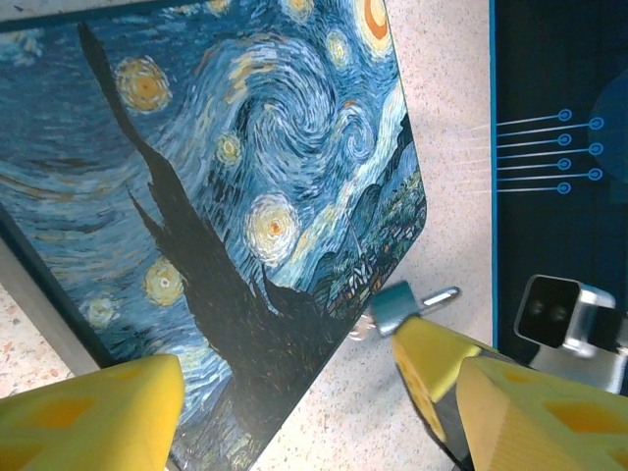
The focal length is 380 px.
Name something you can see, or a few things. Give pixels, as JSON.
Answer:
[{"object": "padlock", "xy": [392, 307]}]

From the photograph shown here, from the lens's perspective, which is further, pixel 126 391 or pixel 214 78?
pixel 214 78

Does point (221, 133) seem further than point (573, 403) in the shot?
Yes

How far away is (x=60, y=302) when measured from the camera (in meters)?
0.080

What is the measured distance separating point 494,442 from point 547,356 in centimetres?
18.3

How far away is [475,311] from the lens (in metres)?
0.543

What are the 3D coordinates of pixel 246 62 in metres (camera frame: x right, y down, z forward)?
(-0.020, -0.051, 0.113)

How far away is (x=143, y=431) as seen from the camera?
74 millimetres

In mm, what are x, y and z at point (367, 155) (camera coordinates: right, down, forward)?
(23, -35, 166)

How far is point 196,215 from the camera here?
0.101m

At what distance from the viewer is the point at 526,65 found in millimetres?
602

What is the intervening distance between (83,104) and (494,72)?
66.5 centimetres

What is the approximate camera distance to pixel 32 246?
7.4 centimetres

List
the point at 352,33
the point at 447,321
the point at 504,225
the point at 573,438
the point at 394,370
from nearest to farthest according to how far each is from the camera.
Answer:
1. the point at 573,438
2. the point at 352,33
3. the point at 394,370
4. the point at 447,321
5. the point at 504,225

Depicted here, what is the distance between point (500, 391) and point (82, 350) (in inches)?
3.53

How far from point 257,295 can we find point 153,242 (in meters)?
0.039

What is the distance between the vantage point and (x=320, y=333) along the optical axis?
0.144m

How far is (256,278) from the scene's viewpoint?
0.119 meters
